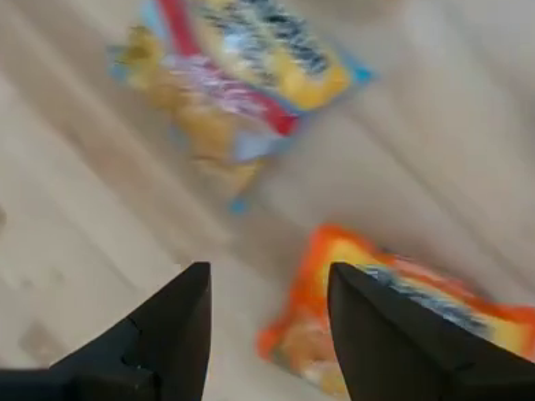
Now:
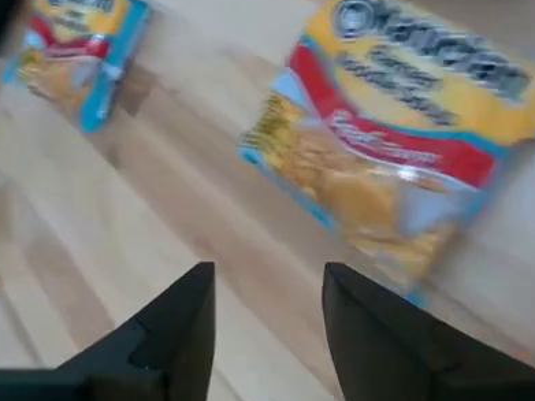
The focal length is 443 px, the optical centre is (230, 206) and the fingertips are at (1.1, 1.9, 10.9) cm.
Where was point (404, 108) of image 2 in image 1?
[244, 64]
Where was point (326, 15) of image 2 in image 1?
out of view
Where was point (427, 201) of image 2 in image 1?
[252, 142]
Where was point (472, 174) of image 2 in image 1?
[283, 125]
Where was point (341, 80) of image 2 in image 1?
[199, 25]
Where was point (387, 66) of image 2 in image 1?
[235, 23]
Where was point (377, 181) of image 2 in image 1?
[218, 121]
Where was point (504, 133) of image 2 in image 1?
[306, 101]
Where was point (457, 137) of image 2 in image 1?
[276, 97]
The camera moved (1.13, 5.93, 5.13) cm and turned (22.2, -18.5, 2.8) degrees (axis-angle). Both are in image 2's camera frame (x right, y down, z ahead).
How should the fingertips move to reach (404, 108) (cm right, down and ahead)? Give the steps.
Match in image 1: (244, 64)
Lens distortion: small
Without the rotation = (244, 64) rotated by (-22.2, 18.5, -2.8) degrees = (388, 234)
Parallax in y = 234 − 108 = 126 px
Pixels from centre = 234 − 206 = 28 px
Depth = (focal length × move down − pixels from centre × move ahead) ÷ parallax = (443 × 5.93 − 28 × 5.13) ÷ 126 = (2626.99 − 143.64) ÷ 126 = 2483.35 ÷ 126 = 19.7 cm
Right of the camera = (x − centre x) × depth ÷ focal length = (404 − 230) × 19.7 ÷ 443 = 7.7 cm
Down from the camera = (y − centre y) × depth ÷ focal length = (108 − 206) × 19.7 ÷ 443 = -4.4 cm
From the fingertips = (right, down, depth) − fingertips = (7.7, -4.4, 19.7) − (1.1, 1.9, 10.9) = (6.6, -6.3, 8.8) cm
Between the fingers? no
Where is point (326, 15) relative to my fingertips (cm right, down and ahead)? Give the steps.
Match in image 1: out of view, so can't triangulate
Estimated depth ≈ 22.9 cm
Right of the camera = (x − centre x) × depth ÷ focal length = (326 − 230) × 22.9 ÷ 443 = 5.0 cm
Down from the camera = (y − centre y) × depth ÷ focal length = (15 − 206) × 22.9 ÷ 443 = -9.9 cm
From the fingertips = (right, down, depth) − fingertips = (5.0, -9.9, 22.9) − (1.1, 1.9, 10.9) = (3.9, -11.8, 12.0) cm
Between the fingers? no
